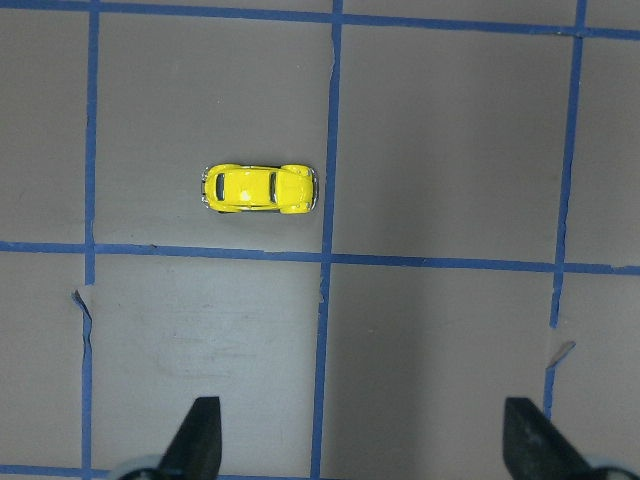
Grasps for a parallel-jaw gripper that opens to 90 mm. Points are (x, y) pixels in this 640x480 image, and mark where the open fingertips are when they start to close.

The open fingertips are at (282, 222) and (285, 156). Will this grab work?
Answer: Yes

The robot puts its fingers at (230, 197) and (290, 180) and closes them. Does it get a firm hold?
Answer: No

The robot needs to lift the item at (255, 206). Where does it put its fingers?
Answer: [[260, 157], [260, 220]]

